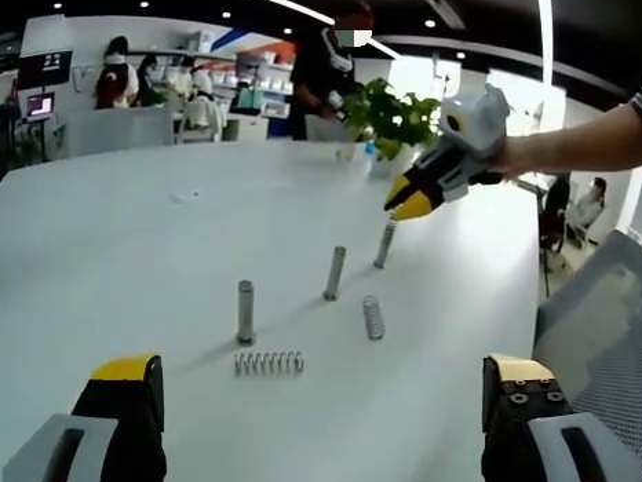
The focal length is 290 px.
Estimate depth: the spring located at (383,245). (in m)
0.370 m.
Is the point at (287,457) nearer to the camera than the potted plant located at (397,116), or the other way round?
The point at (287,457).
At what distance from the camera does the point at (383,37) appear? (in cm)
391.6 cm.
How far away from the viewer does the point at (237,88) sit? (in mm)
3712 mm.
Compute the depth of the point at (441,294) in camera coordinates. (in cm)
34.7 cm.
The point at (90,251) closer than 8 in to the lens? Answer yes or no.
No.
